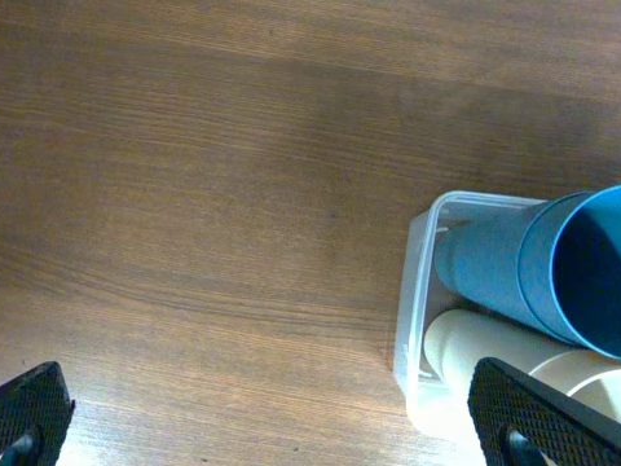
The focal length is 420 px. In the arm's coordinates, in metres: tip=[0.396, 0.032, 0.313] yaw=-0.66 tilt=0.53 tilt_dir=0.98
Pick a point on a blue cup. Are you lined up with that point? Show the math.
Blue cup: at (593, 284)
Going straight down, the gripper lands at: (286, 292)
Offset right in the image ~ 0.197 m
Offset up in the image ~ 0.017 m
Image right, in the arm's axes = (cos(yaw), sin(yaw)) = (cos(-0.66), sin(-0.66)) = (0.790, -0.613)
Image up, in the arm's axes = (-sin(yaw), cos(yaw)) = (0.613, 0.790)
Move = offset right * image right + offset up * image up = 0.197 * (0.790, -0.613) + 0.017 * (0.613, 0.790) = (0.166, -0.107) m
Goal = tip + move = (0.396, 0.032) + (0.166, -0.107) = (0.562, -0.075) m
Distance to move = sqrt(0.166**2 + (-0.107)**2) = 0.197 m
Lined up (within 0.02 m)? 0.197 >= 0.02, so no
